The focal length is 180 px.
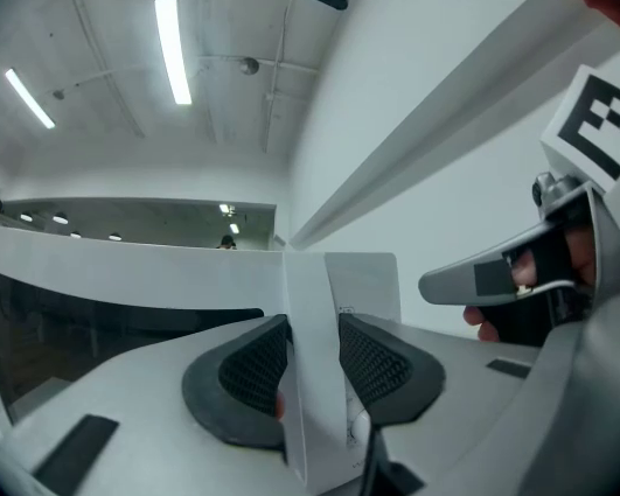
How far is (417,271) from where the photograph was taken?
2.133 feet

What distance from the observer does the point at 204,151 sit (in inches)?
98.83

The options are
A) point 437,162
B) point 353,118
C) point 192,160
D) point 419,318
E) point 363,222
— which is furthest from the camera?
point 192,160

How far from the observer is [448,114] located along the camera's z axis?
1.337 ft

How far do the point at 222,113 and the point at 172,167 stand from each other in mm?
1293

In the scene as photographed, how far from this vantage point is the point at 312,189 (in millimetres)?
1336

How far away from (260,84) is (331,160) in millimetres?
1471

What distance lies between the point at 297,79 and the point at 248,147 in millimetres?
1458

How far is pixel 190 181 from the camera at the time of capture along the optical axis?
2.387 m

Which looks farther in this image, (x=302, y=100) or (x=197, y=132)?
(x=197, y=132)

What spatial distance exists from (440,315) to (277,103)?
247.2 cm

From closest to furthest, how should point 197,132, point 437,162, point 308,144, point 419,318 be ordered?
point 437,162
point 419,318
point 308,144
point 197,132

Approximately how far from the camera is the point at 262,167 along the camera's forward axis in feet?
9.041

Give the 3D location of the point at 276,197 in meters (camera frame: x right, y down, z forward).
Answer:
(-0.552, -0.809, 2.743)

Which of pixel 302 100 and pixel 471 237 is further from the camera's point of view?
pixel 302 100

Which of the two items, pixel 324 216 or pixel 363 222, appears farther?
pixel 324 216

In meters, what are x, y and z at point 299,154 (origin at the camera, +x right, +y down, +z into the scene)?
(-0.113, -0.968, 1.671)

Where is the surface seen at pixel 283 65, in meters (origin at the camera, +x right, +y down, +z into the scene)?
(-0.291, -1.858, 1.253)

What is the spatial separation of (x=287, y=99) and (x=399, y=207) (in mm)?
1962

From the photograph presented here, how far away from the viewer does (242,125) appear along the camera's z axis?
6.931 ft

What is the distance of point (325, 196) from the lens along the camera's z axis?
3.646 ft

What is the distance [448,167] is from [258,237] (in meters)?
5.133

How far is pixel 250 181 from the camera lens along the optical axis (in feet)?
8.748
